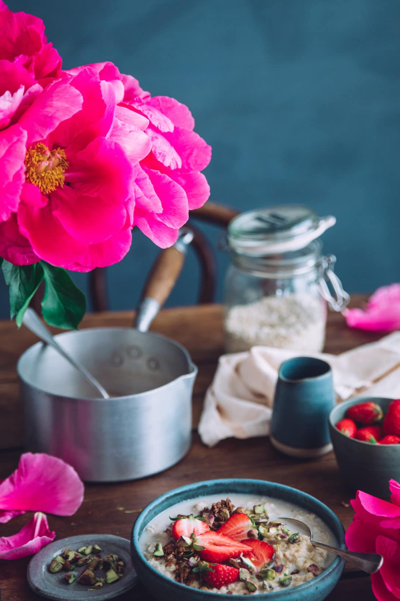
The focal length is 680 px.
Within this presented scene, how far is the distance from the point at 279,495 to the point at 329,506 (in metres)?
0.10

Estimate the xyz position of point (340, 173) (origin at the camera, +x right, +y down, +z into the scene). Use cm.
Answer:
(52, -47, 253)

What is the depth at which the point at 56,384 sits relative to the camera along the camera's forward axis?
96 centimetres

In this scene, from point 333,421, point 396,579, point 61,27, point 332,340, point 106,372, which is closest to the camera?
point 396,579

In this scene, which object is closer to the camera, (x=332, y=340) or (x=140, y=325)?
(x=140, y=325)

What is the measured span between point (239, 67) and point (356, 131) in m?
0.49

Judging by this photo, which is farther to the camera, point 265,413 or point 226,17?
point 226,17

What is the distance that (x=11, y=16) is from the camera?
585 millimetres

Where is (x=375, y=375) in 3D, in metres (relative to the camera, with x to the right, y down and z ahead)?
(0.27, 0.12, 1.05)

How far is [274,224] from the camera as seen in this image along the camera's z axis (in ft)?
3.69

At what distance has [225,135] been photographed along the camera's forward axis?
242 centimetres

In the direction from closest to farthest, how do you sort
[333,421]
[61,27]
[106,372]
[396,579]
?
[396,579] → [333,421] → [106,372] → [61,27]

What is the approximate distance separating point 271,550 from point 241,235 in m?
0.59

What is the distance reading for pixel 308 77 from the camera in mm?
2402

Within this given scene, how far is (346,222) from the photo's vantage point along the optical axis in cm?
258

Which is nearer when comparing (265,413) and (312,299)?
(265,413)

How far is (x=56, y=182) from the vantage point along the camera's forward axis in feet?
1.88

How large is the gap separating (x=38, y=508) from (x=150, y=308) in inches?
14.8

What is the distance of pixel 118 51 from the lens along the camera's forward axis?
88.7 inches

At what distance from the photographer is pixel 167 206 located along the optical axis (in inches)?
24.0

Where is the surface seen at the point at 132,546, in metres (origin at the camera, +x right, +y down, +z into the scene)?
(-0.06, 0.22, 0.62)

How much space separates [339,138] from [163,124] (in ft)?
6.59

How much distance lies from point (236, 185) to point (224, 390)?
155cm
